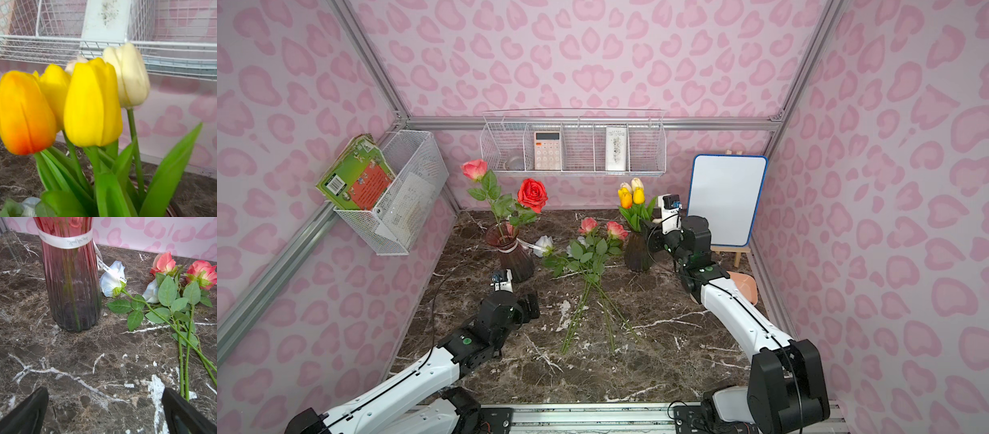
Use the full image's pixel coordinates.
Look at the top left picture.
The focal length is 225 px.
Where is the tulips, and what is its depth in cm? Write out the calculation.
Location: (90, 102)
Endpoints: (65, 104), (119, 100)
Span in the image = √((119 - 65)² + (104 - 100)²) = 54 px
Physical span ≈ 2.8 cm
Depth = focal length × physical span / span in the image = 225 × 2.8 / 54 = 11.7 cm
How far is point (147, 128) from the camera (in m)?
0.50
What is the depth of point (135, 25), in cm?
26.3
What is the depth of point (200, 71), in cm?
23.6
